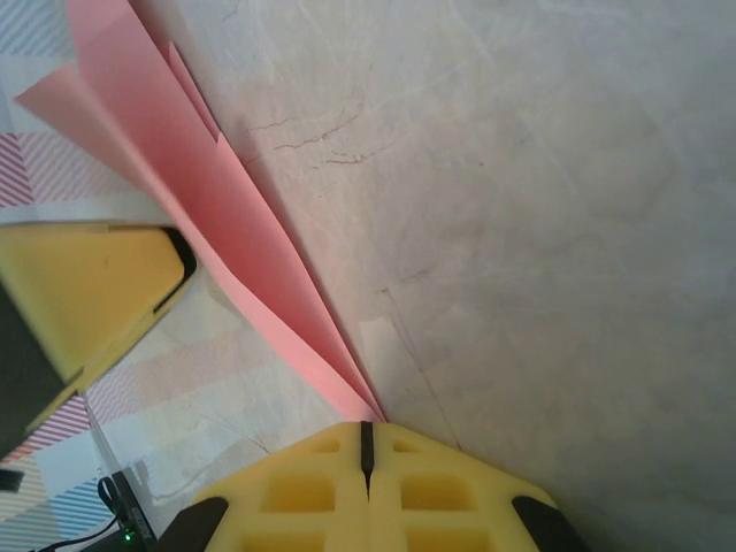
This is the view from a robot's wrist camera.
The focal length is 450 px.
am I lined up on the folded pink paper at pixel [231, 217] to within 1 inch Nope.
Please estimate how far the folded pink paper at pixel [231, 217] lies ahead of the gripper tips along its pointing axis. Around 4.2 centimetres.
